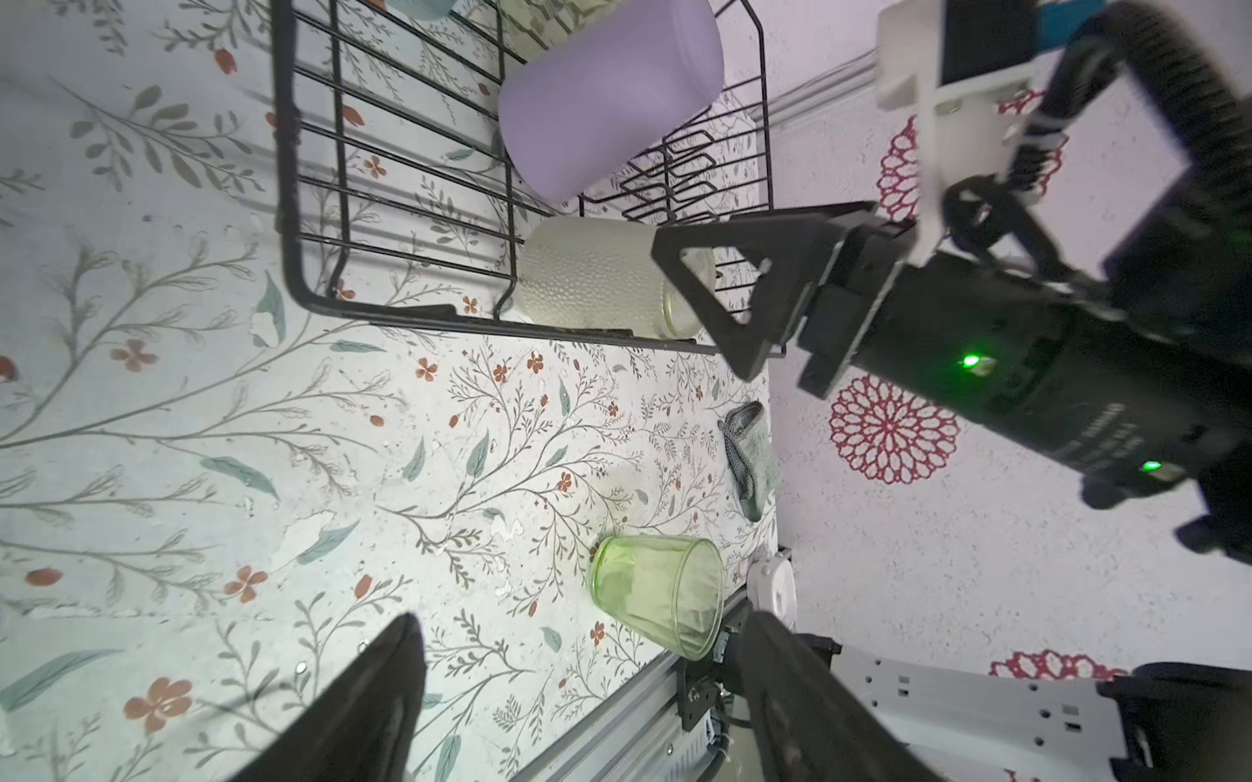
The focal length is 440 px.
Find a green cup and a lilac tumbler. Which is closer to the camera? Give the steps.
Green cup: pixel (654, 577), depth ≈ 33.2 cm
Lilac tumbler: pixel (593, 101), depth ≈ 25.8 cm
Compare the depths: 25.8 < 33.2
Answer: lilac tumbler
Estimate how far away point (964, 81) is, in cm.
15.6
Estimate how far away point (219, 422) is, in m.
0.20
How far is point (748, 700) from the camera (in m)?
0.09
